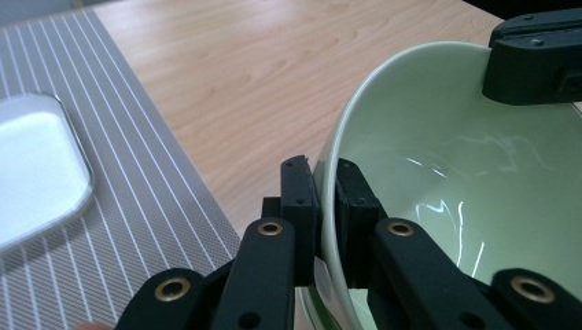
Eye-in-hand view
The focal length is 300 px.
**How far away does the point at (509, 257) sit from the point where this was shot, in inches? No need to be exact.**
6

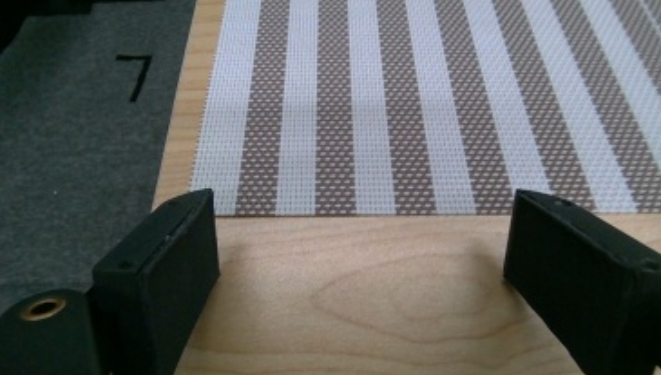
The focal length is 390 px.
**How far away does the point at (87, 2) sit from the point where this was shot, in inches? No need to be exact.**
44

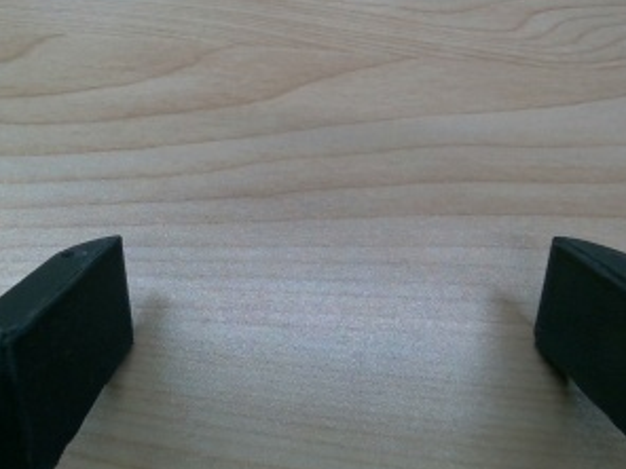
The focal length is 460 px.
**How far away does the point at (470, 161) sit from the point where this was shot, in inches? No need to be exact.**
5

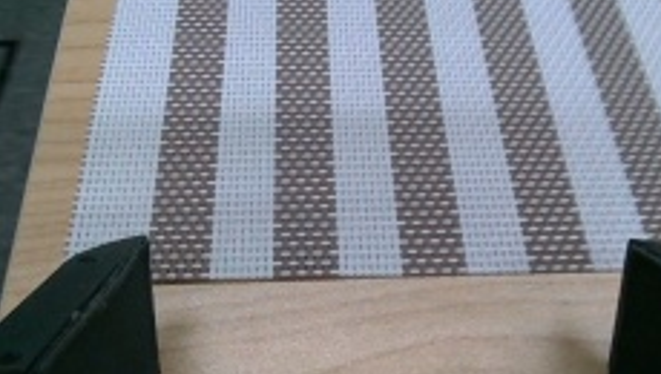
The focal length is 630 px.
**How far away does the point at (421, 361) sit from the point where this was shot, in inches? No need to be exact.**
4

